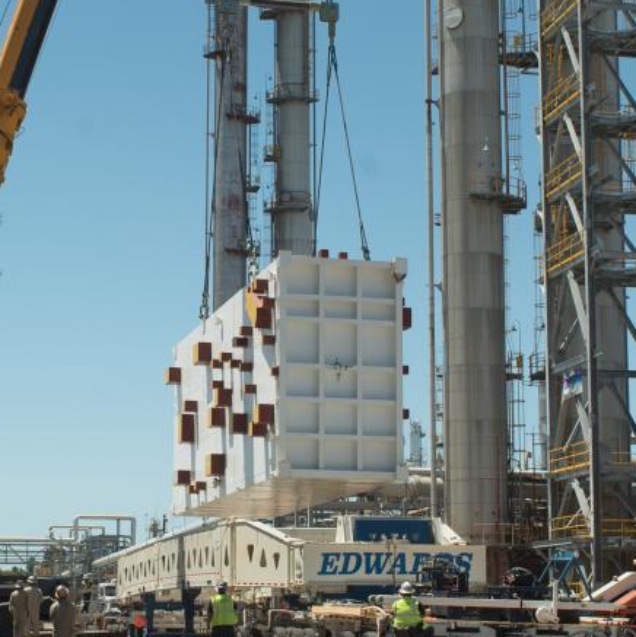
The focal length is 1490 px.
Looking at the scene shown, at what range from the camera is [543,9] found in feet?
163

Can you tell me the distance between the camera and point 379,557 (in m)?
32.2

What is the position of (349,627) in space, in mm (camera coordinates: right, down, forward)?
(569, 5602, 26850)

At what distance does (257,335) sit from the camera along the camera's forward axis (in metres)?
36.2

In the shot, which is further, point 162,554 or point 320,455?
point 162,554

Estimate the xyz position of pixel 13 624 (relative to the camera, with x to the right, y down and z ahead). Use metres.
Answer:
(-6.29, 6.34, 30.43)

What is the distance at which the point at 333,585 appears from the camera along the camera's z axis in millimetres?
31842

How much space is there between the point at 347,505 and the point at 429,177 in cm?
1289

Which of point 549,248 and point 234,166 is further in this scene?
point 234,166

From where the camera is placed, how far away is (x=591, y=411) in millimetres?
43907

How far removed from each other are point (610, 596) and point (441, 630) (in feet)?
43.1

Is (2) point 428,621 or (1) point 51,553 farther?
(1) point 51,553

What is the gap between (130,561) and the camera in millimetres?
50630

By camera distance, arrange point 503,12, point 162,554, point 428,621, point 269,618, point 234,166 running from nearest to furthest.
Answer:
point 428,621 < point 269,618 < point 162,554 < point 503,12 < point 234,166

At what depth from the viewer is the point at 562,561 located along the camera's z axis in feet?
149

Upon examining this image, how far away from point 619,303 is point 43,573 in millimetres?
28690

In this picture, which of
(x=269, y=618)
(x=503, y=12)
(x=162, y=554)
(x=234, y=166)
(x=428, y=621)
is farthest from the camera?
(x=234, y=166)

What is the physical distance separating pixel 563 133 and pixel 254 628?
2363cm

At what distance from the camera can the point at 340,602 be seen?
97.4 feet

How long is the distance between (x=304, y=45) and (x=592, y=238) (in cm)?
3462

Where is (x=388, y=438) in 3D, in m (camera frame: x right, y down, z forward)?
(1.69, 2.86, 35.50)

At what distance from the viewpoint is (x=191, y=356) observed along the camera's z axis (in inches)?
1729

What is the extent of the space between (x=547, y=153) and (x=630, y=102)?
351cm
